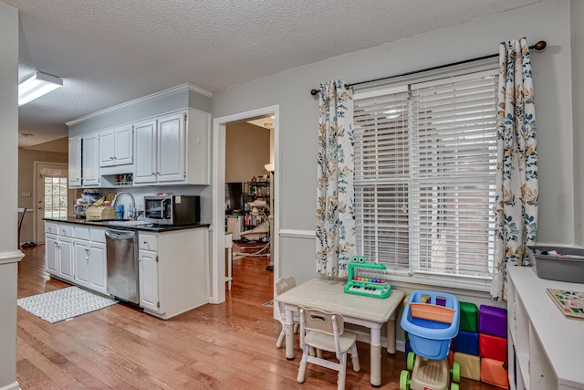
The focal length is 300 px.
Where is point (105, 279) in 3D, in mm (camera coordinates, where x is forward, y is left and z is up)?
(3750, 2300, -1035)

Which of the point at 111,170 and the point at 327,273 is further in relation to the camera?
the point at 111,170

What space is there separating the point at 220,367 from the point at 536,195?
2.46 m

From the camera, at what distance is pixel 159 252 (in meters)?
3.16

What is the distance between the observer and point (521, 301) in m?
1.39

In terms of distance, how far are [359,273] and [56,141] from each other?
8.45 m

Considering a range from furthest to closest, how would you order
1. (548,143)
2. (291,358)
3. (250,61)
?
(250,61) > (291,358) > (548,143)

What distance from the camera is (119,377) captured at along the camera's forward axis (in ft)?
7.08

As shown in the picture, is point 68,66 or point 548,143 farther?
point 68,66

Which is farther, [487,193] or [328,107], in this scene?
[328,107]

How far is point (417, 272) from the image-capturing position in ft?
7.97

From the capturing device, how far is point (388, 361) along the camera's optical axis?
2.35 meters

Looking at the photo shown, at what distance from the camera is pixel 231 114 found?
11.6ft

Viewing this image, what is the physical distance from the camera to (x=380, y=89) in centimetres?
258

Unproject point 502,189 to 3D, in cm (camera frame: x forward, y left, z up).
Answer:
(201, -139, 4)

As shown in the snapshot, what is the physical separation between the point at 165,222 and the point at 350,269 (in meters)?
2.26

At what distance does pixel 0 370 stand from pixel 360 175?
285cm

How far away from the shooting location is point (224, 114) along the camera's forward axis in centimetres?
360

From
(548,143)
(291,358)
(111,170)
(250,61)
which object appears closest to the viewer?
(548,143)

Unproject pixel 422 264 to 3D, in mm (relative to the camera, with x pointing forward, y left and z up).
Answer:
(2424, -1043, -552)

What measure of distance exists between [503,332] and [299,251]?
5.53 ft

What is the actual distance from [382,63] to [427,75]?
0.39 m

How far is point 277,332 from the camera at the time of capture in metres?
2.88
